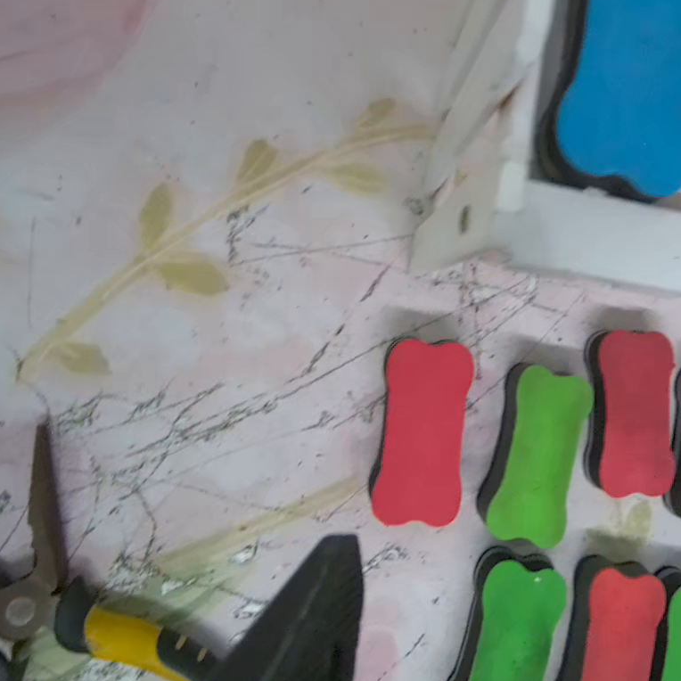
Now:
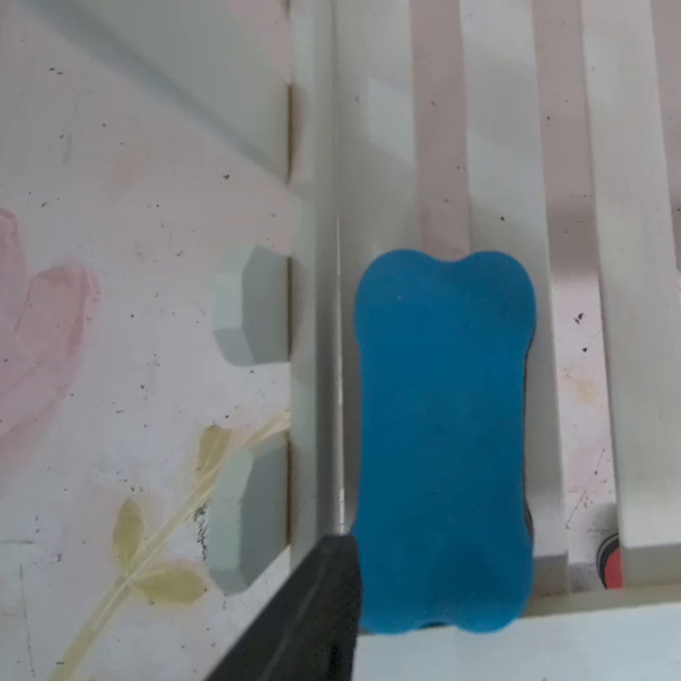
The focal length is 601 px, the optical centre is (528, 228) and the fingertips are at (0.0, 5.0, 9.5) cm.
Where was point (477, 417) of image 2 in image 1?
[673, 39]
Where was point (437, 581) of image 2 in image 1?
[626, 147]
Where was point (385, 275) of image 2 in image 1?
out of view
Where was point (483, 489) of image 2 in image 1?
[668, 95]
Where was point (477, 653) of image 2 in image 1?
[632, 224]
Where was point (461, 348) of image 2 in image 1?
out of view
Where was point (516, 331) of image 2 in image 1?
out of view
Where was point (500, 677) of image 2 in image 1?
[645, 245]
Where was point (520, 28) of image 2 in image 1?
out of view
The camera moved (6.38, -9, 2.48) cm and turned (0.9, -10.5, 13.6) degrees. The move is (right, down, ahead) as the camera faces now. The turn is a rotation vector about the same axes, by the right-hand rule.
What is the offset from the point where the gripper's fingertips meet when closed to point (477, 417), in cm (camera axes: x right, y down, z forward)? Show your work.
Same point in image 1: (673, 39)
Lens distortion: small
Corrected for the turn = (673, 39) rotated by (-0.9, 10.5, -13.6) degrees = (743, -5)
Disparity in y = -5 - 417 = -422 px
Pixels from centre = -5 - 228 = -233 px
Depth = (focal length × move down - pixels from centre × move ahead) / disparity = (601 × (-9) - (-233) × 2.48) / (-422) = (-5409 - (-577.84)) / (-422) = -4831.16 / (-422) = 11.4 cm
Right of the camera ≈ -1.0 cm
Down from the camera ≈ 3.4 cm
Offset = (right, down, depth) - fingertips = (-1.0, 3.4, 11.4) - (0.0, 5.0, 9.5) = (-1.0, -1.6, 1.9) cm
Between the fingers? no
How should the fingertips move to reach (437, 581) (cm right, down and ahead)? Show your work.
Same point in image 1: (626, 147)
Lens distortion: small
Corrected for the turn = (626, 147) rotated by (-0.9, 10.5, -13.6) degrees = (720, 118)
Disparity in y = 118 - 581 = -463 px
Pixels from centre = 118 - 228 = -110 px
Depth = (focal length × move down - pixels from centre × move ahead) / disparity = (601 × (-9) - (-110) × 2.48) / (-463) = (-5409 - (-272.8)) / (-463) = -5136.2 / (-463) = 11.1 cm
Right of the camera ≈ -1.7 cm
Down from the camera ≈ 6.1 cm
Offset = (right, down, depth) - fingertips = (-1.7, 6.1, 11.1) - (0.0, 5.0, 9.5) = (-1.7, 1.1, 1.6) cm
Between the fingers? maybe
